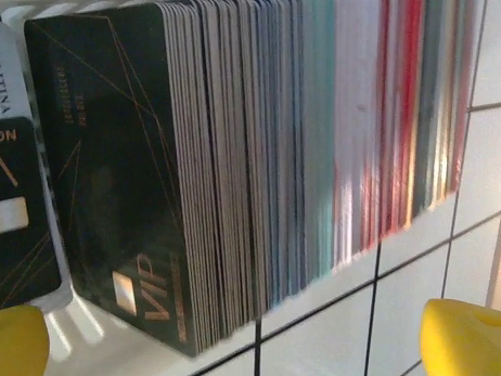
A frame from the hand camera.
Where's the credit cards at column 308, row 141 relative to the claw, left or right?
right
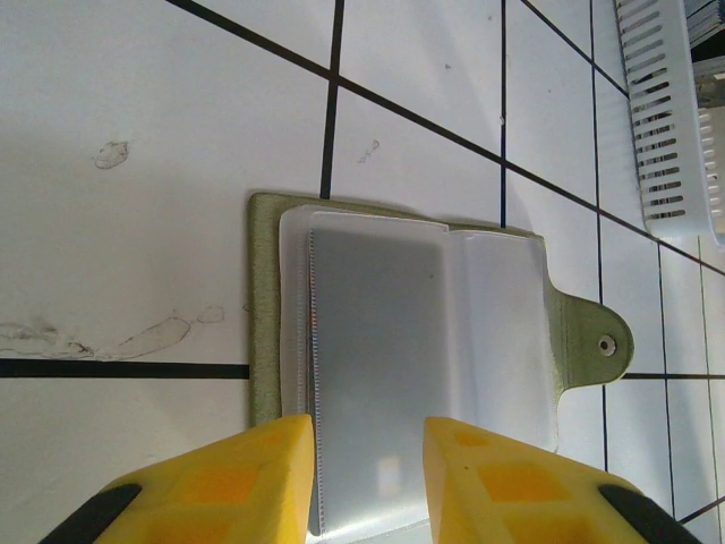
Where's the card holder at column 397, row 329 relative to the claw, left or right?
right
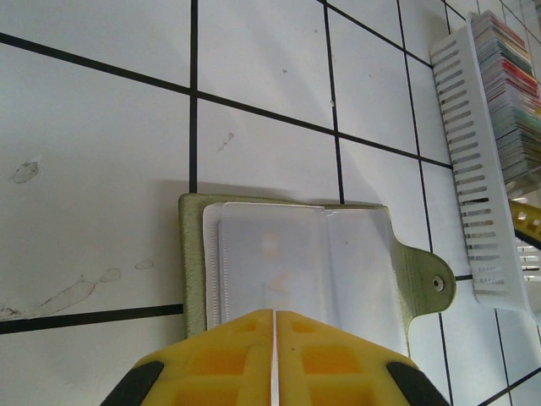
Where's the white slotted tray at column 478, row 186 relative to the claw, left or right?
right
